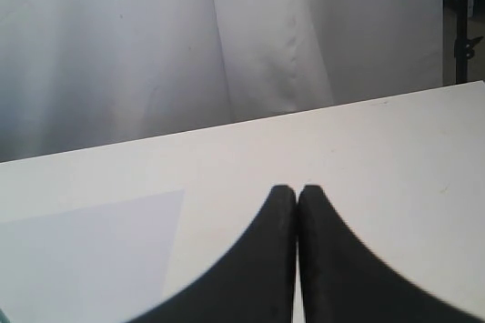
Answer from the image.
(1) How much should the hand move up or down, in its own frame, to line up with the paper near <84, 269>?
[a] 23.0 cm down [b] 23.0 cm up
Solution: a
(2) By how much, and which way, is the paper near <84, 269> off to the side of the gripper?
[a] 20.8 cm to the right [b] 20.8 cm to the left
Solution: b
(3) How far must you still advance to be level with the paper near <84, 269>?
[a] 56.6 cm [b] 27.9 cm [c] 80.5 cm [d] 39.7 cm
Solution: b
